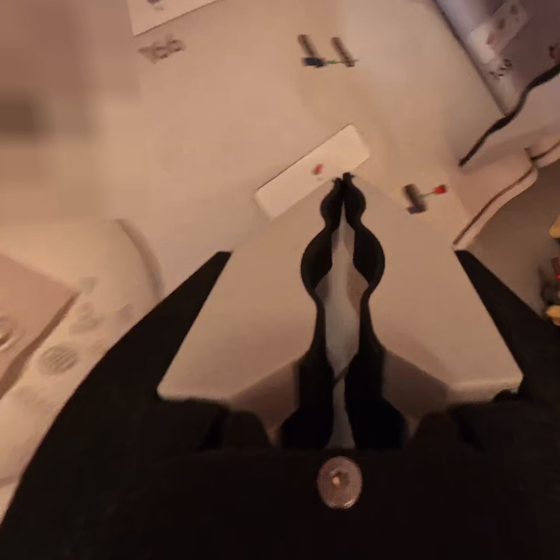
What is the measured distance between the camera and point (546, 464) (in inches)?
2.14

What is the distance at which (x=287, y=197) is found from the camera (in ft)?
0.475

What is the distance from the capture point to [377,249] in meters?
0.096

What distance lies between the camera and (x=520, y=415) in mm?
60

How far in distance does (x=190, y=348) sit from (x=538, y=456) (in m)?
0.060

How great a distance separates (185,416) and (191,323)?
0.019m

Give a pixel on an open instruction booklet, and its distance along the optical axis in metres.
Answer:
[238,80], 0.137 metres

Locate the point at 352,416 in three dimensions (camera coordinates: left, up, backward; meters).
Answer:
(-0.030, -0.051, -0.157)

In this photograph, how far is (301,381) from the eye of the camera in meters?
0.074

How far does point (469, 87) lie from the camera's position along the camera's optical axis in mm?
165

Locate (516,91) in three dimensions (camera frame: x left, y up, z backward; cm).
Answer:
(-12.0, 9.6, -16.4)

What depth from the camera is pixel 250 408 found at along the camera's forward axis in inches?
2.76

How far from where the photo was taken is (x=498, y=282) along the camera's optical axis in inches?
3.19
